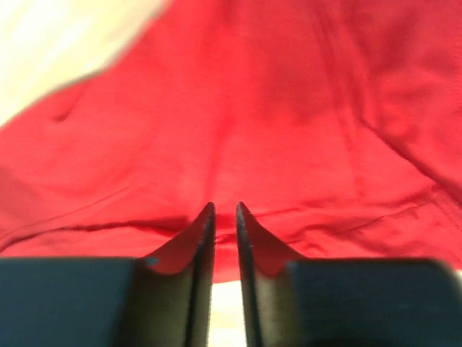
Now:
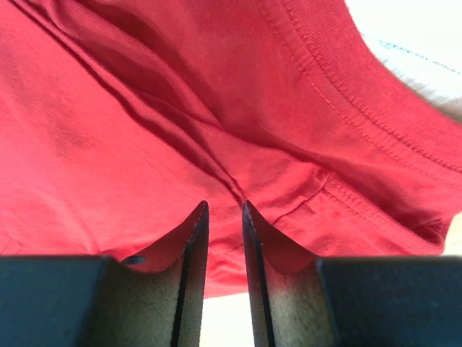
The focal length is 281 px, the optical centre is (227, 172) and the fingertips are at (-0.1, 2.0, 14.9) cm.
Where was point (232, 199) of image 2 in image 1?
[354, 193]
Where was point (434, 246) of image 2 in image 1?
out of view
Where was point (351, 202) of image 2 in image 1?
[455, 215]
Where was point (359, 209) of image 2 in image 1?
[459, 222]
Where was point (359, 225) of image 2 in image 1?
[455, 236]
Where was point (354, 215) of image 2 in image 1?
[453, 227]
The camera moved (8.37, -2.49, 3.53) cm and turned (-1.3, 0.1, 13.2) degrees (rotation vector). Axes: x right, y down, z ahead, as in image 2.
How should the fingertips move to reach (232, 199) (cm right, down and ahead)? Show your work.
Same point in image 1: (354, 193)
Lens distortion: small
With the camera's turn undone = (354, 193) rotated by (1.3, -0.1, -13.2) degrees = (354, 157)
Shift in x = 354 - 232 = 122 px
Pixels from centre = 354 - 227 = 127 px
Depth = (focal length * move right - pixels from centre * move ahead) / shift = (281 * 8.37 - 127 * 3.53) / 122 = (2351.97 - 448.31) / 122 = 1903.66 / 122 = 15.6 cm
Right of the camera = (x - centre x) * depth / focal length = (232 - 227) * 15.6 / 281 = 0.3 cm
Down from the camera = (y - centre y) * depth / focal length = (199 - 172) * 15.6 / 281 = 1.5 cm
Offset = (right, down, depth) - fingertips = (0.3, 1.5, 15.6) - (-0.1, 2.0, 14.9) = (0.4, -0.5, 0.7) cm
If I closed now, would that point be between the fingertips? maybe
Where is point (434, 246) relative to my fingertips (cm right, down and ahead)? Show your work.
Same point in image 1: out of view, so can't triangulate
Depth by eye: about 14.5 cm
Right of the camera: about 10.9 cm
Down from the camera: about 3.9 cm
Offset = (right, down, depth) - fingertips = (10.9, 3.9, 14.5) - (-0.1, 2.0, 14.9) = (11.0, 1.9, -0.4) cm
If I closed now, would that point be between the fingertips? no
